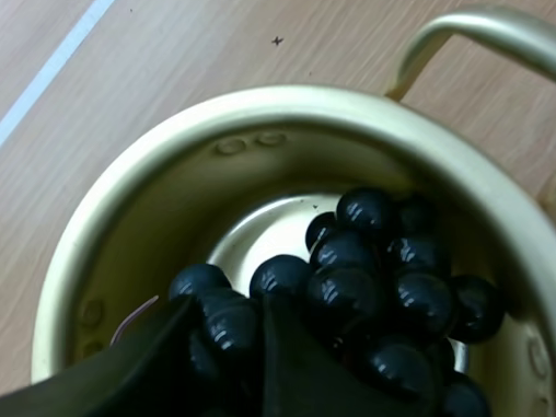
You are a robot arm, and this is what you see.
Depth order question: does the surface at <301, 242> come after the surface at <61, 129> going away from the camera? True or false? -> false
Range to the surface at <258, 104>? -> Relative to the camera, the surface at <258, 104> sits at a depth of 12.9 cm.
The surface at <407, 131>: more than 7.4 cm from the lens or not? True or false? -> true
For the log: distance between the surface at <118, 67> and the surface at <509, 95>? -> Measured point to point, the surface at <118, 67> and the surface at <509, 95> are 19.6 cm apart.
What distance is the surface at <509, 95> from the camera at? -> The scene depth at the surface at <509, 95> is 17.2 cm.
Guess how far the surface at <16, 78> is from the lens. -> From where the picture was taken, the surface at <16, 78> is about 25.3 cm away.
